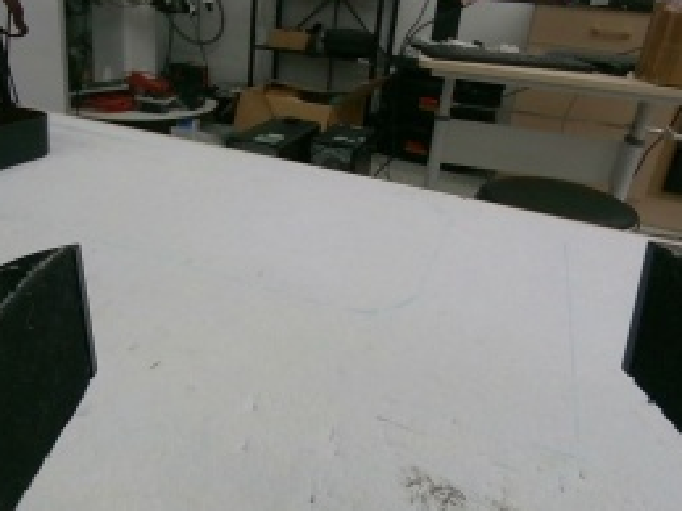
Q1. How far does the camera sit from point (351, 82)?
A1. about 3167 mm

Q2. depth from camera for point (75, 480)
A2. about 159 mm

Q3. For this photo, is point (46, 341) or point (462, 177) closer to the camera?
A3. point (46, 341)

